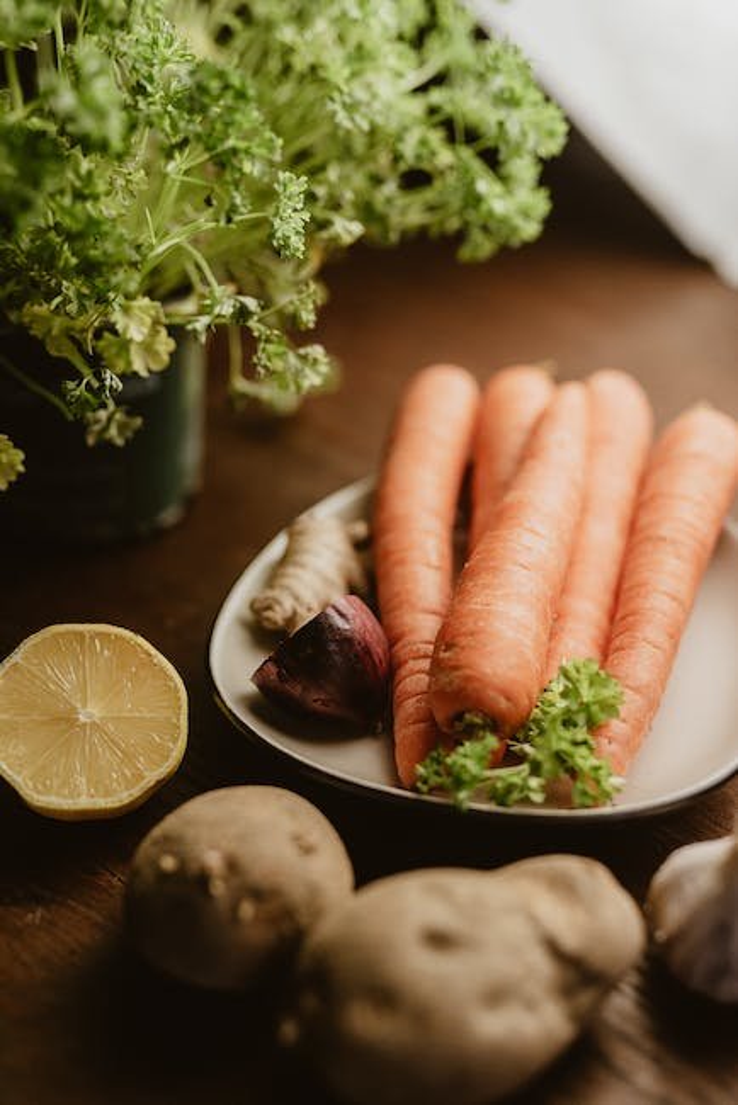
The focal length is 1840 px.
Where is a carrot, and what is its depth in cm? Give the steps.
Pixel: (420, 543)
Opposite edges: (400, 777), (434, 366)
Size in the image = sqrt((434 - 400)**2 + (777 - 366)**2) = 412 px
Actual size ~ 14.9 cm
Depth = focal length * actual size / size in the image = 1840 * 14.9 / 412 = 66.5 cm
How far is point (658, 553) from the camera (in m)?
0.64
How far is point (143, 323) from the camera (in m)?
0.56
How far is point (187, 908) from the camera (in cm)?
50.1
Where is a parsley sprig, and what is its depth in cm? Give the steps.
Pixel: (534, 747)
Opposite edges: (422, 793), (619, 708)
Size in the image = sqrt((619 - 422)**2 + (793 - 708)**2) = 215 px
Actual size ~ 6.3 cm
Depth = focal length * actual size / size in the image = 1840 * 6.3 / 215 = 53.9 cm
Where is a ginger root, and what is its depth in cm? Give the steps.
Pixel: (312, 572)
Opposite edges: (264, 628), (356, 522)
Size in the image = sqrt((356 - 264)**2 + (628 - 522)**2) = 140 px
Actual size ~ 4.8 cm
Depth = focal length * actual size / size in the image = 1840 * 4.8 / 140 = 63.1 cm
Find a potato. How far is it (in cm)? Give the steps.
Pixel: (233, 884)
Opposite edges: (136, 946), (332, 827)
Size in the image = sqrt((332 - 136)**2 + (946 - 827)**2) = 229 px
Actual size ~ 6.3 cm
Depth = focal length * actual size / size in the image = 1840 * 6.3 / 229 = 50.6 cm
